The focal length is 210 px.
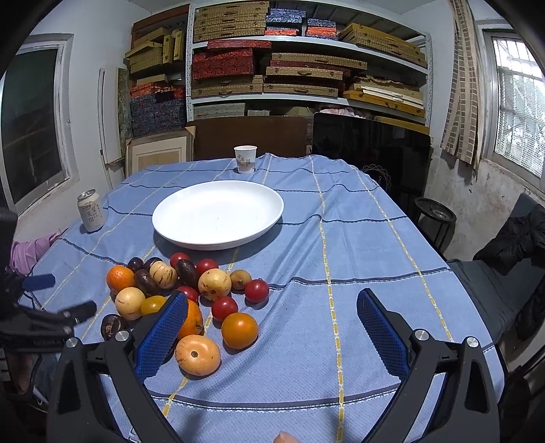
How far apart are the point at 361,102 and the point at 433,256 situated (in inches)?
55.40

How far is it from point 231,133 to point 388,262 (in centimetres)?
140.1

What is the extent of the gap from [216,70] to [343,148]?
103.7cm

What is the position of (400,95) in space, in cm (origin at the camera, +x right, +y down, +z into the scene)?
(96.5, -103.9, 112.0)

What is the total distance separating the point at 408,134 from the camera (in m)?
1.214

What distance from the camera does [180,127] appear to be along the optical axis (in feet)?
4.610

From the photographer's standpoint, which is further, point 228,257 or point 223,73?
point 223,73

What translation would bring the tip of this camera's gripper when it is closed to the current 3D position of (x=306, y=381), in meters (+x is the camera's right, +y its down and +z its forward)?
(0.030, 0.105, 0.032)

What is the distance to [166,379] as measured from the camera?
151 mm

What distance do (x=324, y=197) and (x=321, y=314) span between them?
325mm

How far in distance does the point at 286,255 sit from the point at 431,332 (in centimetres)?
24.1

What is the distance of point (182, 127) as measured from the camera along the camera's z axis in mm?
1404

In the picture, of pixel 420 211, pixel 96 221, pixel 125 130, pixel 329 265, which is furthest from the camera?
pixel 125 130

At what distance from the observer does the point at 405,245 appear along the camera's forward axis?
33.7 cm

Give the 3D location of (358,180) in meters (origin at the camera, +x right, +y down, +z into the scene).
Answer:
(0.260, -0.158, 0.598)

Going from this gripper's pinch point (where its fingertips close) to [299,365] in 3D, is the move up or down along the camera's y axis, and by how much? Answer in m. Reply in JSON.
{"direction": "down", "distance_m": 0.096}

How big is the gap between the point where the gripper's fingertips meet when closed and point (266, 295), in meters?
0.119

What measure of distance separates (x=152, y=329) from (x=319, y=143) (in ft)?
4.778

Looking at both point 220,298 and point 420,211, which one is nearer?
point 220,298

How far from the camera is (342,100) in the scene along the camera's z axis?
124.4 cm

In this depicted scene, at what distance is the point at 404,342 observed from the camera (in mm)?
59

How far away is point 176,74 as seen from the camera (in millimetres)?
1486

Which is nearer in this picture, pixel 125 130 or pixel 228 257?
pixel 228 257

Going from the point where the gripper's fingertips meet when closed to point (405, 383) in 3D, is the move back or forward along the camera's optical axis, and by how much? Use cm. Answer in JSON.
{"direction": "back", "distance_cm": 8.9}

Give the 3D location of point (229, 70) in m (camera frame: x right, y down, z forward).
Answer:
(-0.291, -1.073, 1.066)

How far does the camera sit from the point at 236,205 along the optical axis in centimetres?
44.8

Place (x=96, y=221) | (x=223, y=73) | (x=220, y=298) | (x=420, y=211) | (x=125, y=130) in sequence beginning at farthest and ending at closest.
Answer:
1. (x=125, y=130)
2. (x=420, y=211)
3. (x=223, y=73)
4. (x=96, y=221)
5. (x=220, y=298)
